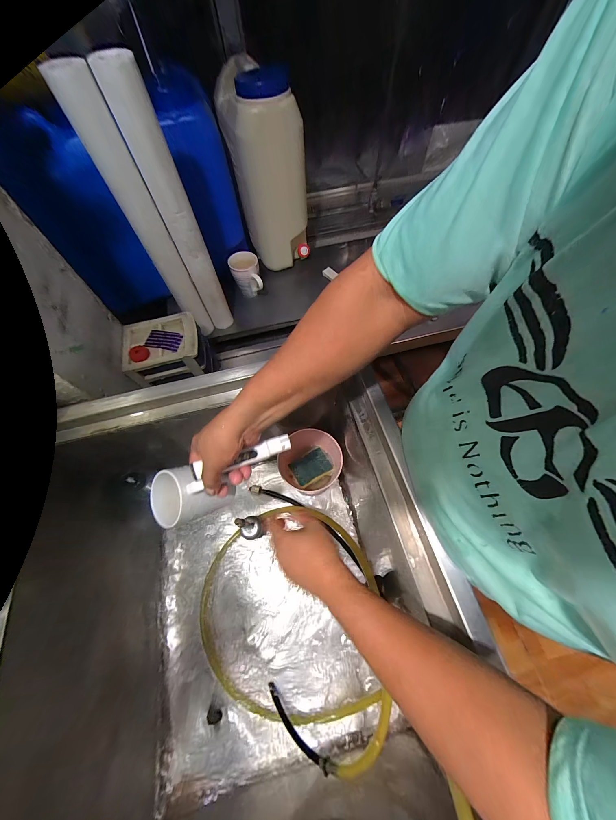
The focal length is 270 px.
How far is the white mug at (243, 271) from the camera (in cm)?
82.8
